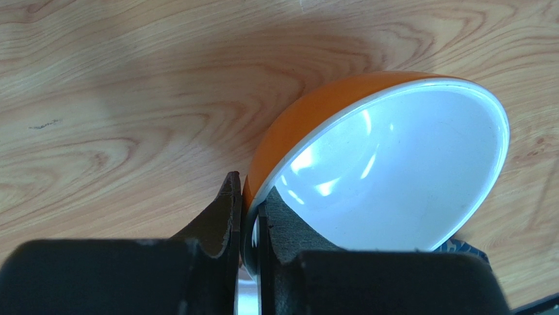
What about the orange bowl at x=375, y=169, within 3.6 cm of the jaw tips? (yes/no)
No.
